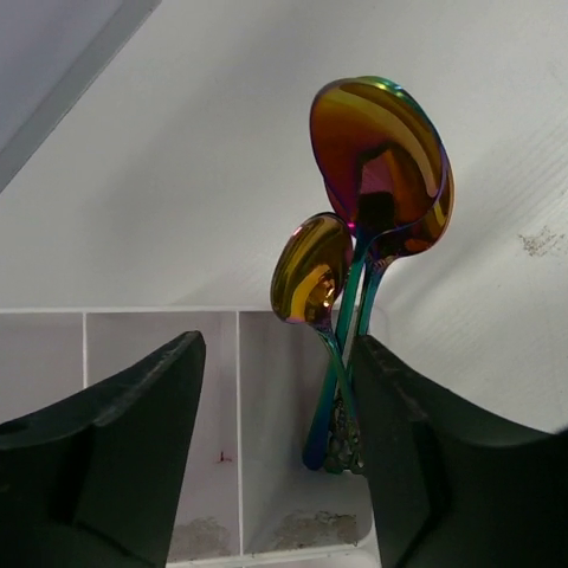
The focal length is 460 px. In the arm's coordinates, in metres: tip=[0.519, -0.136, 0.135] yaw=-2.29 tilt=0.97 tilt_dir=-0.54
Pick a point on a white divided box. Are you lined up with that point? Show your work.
White divided box: at (86, 316)
Spot straight below the gripper: (337, 334)
Error right in the image: about -0.070 m
Error up in the image: about 0.010 m
Image right, in the arm's axes = (cos(yaw), sin(yaw)) = (cos(-2.29), sin(-2.29)) = (-0.659, -0.752)
Image up, in the arm's axes = (-sin(yaw), cos(yaw)) = (0.752, -0.659)
Move = error right * image right + error up * image up = -0.070 * (-0.659, -0.752) + 0.010 * (0.752, -0.659) = (0.054, 0.046) m
Goal = tip + move = (0.519, -0.136) + (0.054, 0.046) = (0.573, -0.090) m
Length of the move = sqrt(0.054^2 + 0.046^2) = 0.071 m
Lined up (within 0.02 m)? 0.071 >= 0.02, so no
